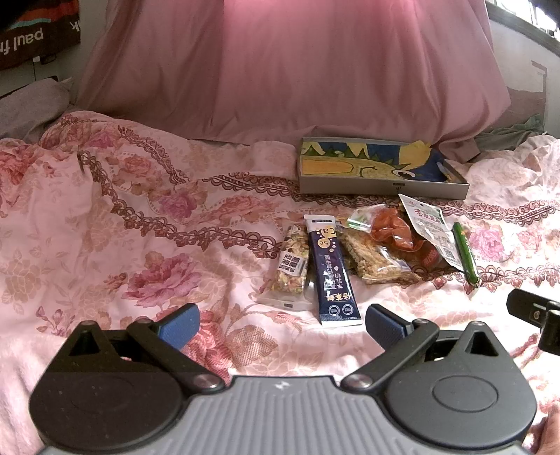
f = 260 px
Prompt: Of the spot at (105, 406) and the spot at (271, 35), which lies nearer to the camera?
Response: the spot at (105, 406)

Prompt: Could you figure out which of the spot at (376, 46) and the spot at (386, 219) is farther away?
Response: the spot at (376, 46)

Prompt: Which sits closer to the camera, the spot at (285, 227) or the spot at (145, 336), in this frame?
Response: the spot at (145, 336)

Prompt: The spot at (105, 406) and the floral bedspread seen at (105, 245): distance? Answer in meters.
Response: 0.45 m

